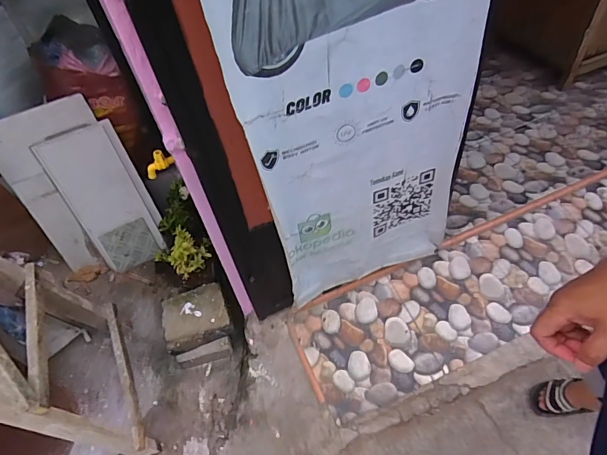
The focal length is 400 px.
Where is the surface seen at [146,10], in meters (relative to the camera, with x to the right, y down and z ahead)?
(-0.251, -0.347, 0.639)

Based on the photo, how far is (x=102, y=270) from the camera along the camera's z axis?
1.77m

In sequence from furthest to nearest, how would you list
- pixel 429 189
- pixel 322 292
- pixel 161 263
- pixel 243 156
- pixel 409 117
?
pixel 161 263 > pixel 322 292 > pixel 429 189 > pixel 409 117 > pixel 243 156

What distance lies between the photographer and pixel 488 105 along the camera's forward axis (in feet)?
6.70

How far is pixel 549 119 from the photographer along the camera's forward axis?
6.296ft

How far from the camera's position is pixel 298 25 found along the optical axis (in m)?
0.73

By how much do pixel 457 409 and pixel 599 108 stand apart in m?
1.63

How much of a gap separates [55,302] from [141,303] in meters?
0.45

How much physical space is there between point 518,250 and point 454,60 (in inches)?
36.76

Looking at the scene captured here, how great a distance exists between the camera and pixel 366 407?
1300 mm

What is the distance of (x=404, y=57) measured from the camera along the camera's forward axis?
0.86m

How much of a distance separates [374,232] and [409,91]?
47.0cm

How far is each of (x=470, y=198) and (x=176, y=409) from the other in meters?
1.41

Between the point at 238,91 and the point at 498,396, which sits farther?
the point at 498,396

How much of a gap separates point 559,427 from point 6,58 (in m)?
2.56

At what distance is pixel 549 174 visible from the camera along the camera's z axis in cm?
170.0

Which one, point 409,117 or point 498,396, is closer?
point 409,117

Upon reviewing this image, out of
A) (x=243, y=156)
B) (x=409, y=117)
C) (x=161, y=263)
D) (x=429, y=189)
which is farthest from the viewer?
(x=161, y=263)

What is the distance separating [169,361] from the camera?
4.998ft

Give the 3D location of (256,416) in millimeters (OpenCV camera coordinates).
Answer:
(-160, 641, 1357)

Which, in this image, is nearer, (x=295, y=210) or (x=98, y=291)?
(x=295, y=210)

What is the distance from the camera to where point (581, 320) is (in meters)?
0.42

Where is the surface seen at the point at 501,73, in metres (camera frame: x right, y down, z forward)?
(1.094, -0.853, 2.205)
